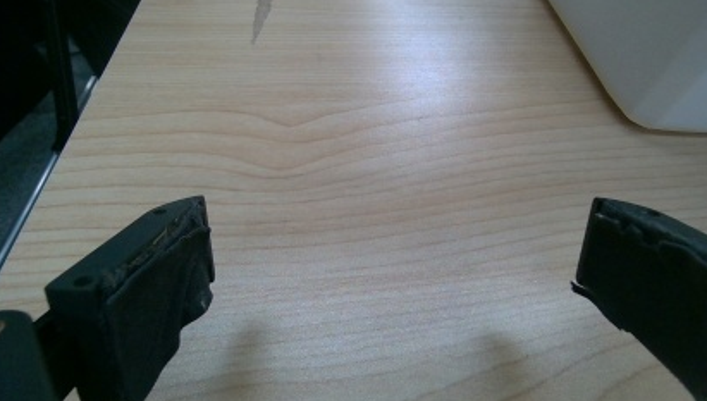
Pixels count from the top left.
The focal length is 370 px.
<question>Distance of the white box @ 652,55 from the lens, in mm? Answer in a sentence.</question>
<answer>It's roughly 157 millimeters from the lens.</answer>
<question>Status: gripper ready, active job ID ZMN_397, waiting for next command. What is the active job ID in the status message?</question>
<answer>ZMN_397</answer>
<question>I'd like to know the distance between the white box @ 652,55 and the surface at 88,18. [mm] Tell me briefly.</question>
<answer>1276 millimeters or so.</answer>
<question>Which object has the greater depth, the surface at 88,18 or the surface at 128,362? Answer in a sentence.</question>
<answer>It's the surface at 88,18.</answer>
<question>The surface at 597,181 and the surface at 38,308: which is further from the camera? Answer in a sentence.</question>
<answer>The more distant is the surface at 597,181.</answer>
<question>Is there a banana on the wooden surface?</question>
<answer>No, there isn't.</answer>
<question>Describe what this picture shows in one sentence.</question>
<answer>Two dark gripper fingers are held open over a light wood-grain surface, with part of a smooth white object at the top right.</answer>
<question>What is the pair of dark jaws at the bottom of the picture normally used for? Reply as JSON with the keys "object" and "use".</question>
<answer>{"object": "gripper jaws", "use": "grasping and holding objects"}</answer>
